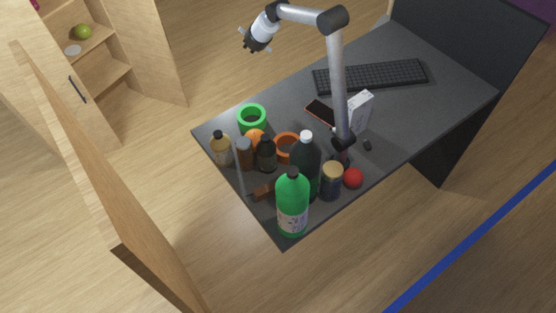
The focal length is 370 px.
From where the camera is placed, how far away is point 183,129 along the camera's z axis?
2.30 meters

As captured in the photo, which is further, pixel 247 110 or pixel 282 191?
pixel 247 110

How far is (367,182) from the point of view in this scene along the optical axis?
1.21m

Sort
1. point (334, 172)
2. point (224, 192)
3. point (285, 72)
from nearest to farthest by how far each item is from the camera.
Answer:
point (334, 172) < point (224, 192) < point (285, 72)

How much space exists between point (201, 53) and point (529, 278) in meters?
2.37

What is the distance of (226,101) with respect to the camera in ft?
7.94

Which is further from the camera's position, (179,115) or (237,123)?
(179,115)

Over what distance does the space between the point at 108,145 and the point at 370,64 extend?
1.55 metres

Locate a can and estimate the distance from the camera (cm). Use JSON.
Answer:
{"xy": [245, 153], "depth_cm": 115.1}

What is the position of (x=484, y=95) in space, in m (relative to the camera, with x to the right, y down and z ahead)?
(0.774, -0.229, 1.398)

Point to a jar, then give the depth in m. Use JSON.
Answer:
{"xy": [331, 179], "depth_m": 1.071}

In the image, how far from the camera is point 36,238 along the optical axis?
76.07 inches

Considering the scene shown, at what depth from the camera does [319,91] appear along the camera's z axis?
141.4 cm

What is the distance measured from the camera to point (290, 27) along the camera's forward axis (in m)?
2.82

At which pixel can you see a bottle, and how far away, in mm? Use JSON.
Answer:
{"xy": [307, 160], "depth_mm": 965}

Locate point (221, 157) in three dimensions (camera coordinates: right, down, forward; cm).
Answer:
(-18.2, 0.3, 120.9)

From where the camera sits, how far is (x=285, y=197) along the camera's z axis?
91.4cm

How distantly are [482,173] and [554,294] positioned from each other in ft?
2.17

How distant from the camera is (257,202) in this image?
3.852ft

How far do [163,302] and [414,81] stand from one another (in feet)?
4.81
